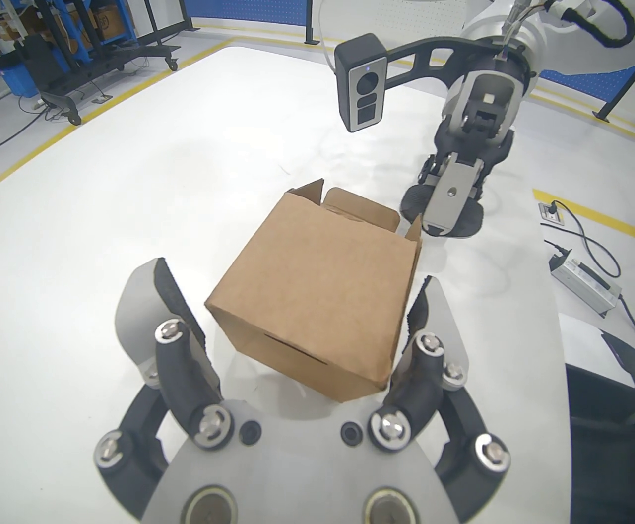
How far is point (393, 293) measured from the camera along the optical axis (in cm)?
10.9

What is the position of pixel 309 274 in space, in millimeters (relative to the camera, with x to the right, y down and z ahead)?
(3, 4, 109)

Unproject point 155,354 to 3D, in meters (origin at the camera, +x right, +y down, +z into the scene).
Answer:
(-0.049, 0.029, 0.077)

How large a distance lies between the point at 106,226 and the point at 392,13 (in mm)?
3099

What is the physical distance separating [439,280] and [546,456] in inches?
5.70

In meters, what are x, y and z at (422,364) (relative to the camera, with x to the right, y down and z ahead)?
(0.039, 0.032, 0.077)

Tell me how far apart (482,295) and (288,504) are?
0.763 ft

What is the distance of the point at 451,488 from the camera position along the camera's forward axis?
0.06m

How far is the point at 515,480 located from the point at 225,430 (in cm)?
20.0

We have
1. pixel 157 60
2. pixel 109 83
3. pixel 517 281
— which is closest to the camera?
pixel 517 281

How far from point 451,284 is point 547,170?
191.6 cm

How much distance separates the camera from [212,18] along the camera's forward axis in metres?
2.53

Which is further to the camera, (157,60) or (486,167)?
(157,60)

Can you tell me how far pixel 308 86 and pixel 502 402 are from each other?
19.67 inches

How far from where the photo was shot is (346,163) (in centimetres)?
29.4

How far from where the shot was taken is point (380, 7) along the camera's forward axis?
79.19 inches

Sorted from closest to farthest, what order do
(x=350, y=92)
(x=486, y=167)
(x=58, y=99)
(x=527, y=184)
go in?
(x=486, y=167), (x=350, y=92), (x=527, y=184), (x=58, y=99)

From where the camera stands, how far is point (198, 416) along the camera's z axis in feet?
0.20

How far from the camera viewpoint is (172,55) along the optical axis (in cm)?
217.1

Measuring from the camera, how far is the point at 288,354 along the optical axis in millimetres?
108

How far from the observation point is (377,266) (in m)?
0.12

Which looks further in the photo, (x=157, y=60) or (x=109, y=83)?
(x=157, y=60)
